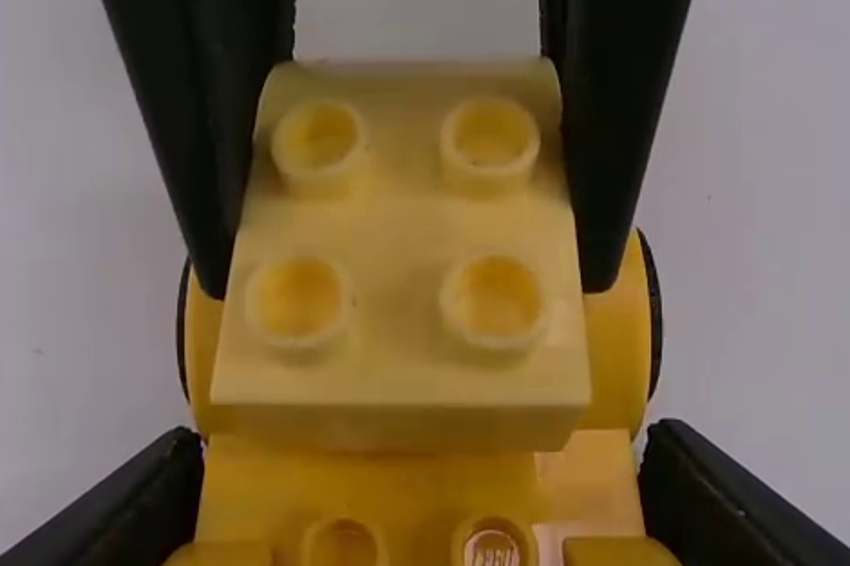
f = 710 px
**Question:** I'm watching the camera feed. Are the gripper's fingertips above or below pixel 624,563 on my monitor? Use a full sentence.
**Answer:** In the image, the gripper's fingertips are above pixel 624,563.

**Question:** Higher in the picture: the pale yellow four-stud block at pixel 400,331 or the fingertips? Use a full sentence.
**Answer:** In the picture, the pale yellow four-stud block at pixel 400,331 appears higher than the fingertips.

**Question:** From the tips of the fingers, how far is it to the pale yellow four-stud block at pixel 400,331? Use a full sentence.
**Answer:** Measured from the fingertips, the pale yellow four-stud block at pixel 400,331 is 3.8 cm away.

